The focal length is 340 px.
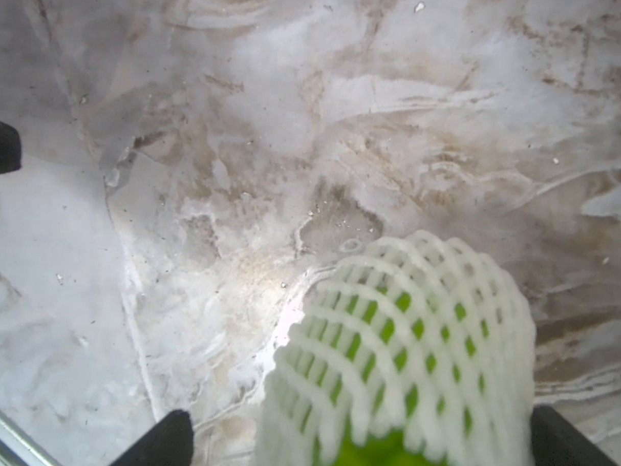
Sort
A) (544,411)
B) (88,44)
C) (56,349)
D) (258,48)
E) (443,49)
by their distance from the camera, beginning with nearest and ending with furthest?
1. (544,411)
2. (443,49)
3. (258,48)
4. (88,44)
5. (56,349)

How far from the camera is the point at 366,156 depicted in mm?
139

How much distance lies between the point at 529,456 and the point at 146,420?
0.170m

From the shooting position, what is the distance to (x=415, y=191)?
134 millimetres

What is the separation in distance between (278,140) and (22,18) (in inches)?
5.36

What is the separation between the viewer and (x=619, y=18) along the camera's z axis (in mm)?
108

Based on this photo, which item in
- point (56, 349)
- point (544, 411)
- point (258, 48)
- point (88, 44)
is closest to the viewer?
point (544, 411)

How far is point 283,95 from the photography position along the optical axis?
14.8 cm

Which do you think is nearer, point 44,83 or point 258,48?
point 258,48

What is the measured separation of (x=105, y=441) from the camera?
7.47 inches

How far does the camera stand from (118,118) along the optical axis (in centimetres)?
17.2

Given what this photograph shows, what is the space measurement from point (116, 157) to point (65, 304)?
0.243ft

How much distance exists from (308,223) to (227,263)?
0.042 metres

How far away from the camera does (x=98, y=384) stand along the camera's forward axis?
0.617 feet

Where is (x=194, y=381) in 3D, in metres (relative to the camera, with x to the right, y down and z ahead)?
(-0.053, 0.065, 0.172)

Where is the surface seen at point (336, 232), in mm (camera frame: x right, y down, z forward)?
(12, 0, 146)

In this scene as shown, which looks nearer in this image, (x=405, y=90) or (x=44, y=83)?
(x=405, y=90)

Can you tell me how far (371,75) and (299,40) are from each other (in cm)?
3.3

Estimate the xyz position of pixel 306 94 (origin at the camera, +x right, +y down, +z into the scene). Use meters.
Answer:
(0.000, -0.054, 0.145)

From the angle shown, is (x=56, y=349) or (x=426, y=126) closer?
(x=426, y=126)

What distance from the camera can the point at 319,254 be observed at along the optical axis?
0.149 metres

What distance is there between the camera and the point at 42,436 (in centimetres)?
20.1

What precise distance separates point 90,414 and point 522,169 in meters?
0.228
